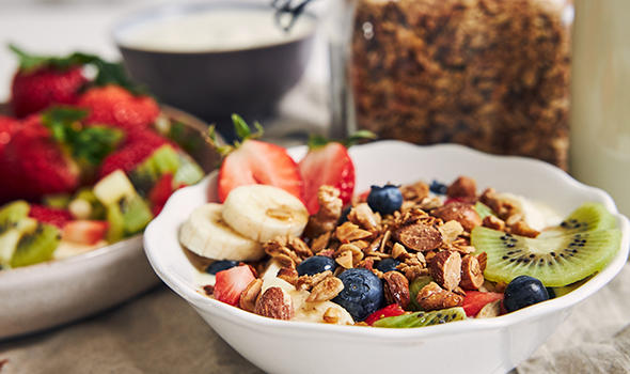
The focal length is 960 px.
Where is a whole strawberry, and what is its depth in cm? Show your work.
Position in the image: (119, 108)
Opposite edges: (78, 100), (157, 115)
Apparent span = sqrt((157 - 78)**2 + (115 - 100)**2) = 80 px
Real span ~ 3.8 cm
Depth = focal length * real span / apparent span = 960 * 3.8 / 80 = 45.6 cm
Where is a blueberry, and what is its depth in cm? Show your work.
Position in the image: (360, 293)
Opposite edges: (356, 268), (364, 318)
Apparent span = sqrt((364 - 356)**2 + (318 - 268)**2) = 51 px
Real span ~ 1.5 cm
Depth = focal length * real span / apparent span = 960 * 1.5 / 51 = 28.2 cm
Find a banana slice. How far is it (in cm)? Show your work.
Position in the image: (264, 213)
Opposite edges: (223, 206), (308, 219)
Apparent span = sqrt((308 - 223)**2 + (219 - 206)**2) = 86 px
Real span ~ 2.9 cm
Depth = focal length * real span / apparent span = 960 * 2.9 / 86 = 32.4 cm
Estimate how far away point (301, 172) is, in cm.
35.9
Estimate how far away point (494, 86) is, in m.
0.411
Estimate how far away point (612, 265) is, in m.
0.291
